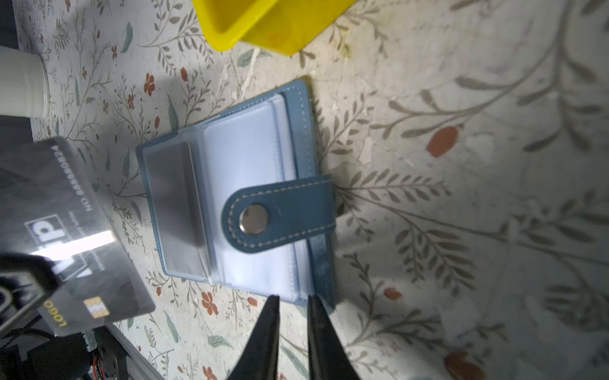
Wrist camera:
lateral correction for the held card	left
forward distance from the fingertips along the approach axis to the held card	15 mm
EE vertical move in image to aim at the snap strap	up
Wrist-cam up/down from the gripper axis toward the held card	up
